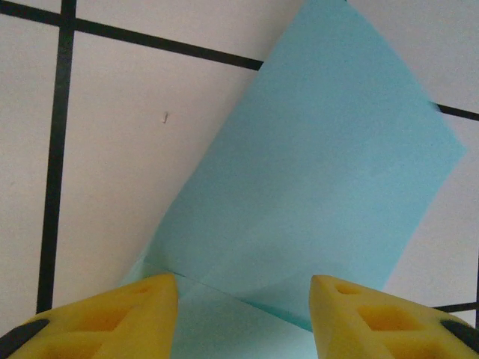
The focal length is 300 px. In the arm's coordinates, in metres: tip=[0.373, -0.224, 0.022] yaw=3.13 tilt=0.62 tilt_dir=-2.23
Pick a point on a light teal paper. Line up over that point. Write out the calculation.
Light teal paper: at (318, 179)
Spot straight below the gripper: (227, 277)
Gap right in the picture ≈ 0.039 m
Gap up in the picture ≈ 0.035 m
Picture right, in the arm's axes = (cos(yaw), sin(yaw)) = (cos(3.13), sin(3.13)) = (-1.000, 0.012)
Picture up, in the arm's axes = (-sin(yaw), cos(yaw)) = (-0.012, -1.000)
Move = gap right × picture right + gap up × picture up = 0.039 × (-1.000, 0.012) + 0.035 × (-0.012, -1.000) = (-0.039, -0.035) m
Target = tip + move = (0.373, -0.224) + (-0.039, -0.035) = (0.334, -0.259) m
Length of the move = √((-0.039)² + (-0.035)²) = 0.052 m
Lined up before moving (within 0.02 m)? 0.052 ≥ 0.02, so no
